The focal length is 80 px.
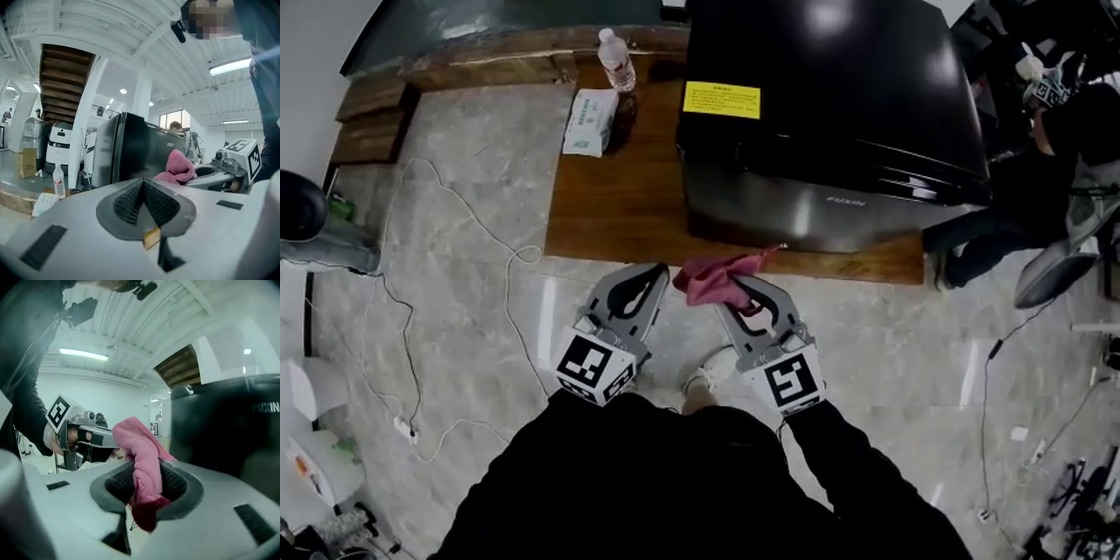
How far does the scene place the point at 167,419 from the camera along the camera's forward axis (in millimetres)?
4088

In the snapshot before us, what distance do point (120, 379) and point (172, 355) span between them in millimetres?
1940

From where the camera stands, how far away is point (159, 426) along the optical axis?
4660 millimetres

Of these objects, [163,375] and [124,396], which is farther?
[124,396]

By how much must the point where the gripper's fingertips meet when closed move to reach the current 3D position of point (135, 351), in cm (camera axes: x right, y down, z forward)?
(-12.8, -175.3, 161.2)

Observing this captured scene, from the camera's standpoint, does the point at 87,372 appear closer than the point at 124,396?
Yes

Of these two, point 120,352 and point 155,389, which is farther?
point 155,389

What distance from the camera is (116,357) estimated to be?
2133 millimetres

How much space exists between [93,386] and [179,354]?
2.94 metres

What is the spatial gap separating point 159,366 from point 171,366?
1.276 ft

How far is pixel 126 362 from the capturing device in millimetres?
2368

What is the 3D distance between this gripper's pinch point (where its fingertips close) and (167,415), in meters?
4.29

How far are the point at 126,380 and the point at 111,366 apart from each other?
2.441ft

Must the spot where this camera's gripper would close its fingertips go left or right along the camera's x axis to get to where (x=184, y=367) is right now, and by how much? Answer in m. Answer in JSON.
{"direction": "right", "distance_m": 1.191}

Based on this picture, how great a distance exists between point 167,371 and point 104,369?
2.26 metres

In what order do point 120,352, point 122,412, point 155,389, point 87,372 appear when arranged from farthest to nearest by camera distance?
point 155,389 → point 122,412 → point 87,372 → point 120,352

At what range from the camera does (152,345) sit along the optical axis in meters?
1.62

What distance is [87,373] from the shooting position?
2355 millimetres

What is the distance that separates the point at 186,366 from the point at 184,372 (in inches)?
9.86

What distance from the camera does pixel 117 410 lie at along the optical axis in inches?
126.31

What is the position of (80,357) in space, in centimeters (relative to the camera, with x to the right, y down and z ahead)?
(-192.2, -195.0, 195.1)

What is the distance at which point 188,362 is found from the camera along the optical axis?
164.5 centimetres

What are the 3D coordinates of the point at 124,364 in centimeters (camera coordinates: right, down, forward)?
(-54.5, -185.7, 245.2)

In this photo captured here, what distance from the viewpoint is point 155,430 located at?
4.64m

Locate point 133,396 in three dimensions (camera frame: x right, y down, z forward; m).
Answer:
(-0.284, -1.047, 3.557)

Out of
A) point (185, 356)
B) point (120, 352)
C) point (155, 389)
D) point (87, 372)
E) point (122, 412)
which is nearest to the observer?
point (185, 356)
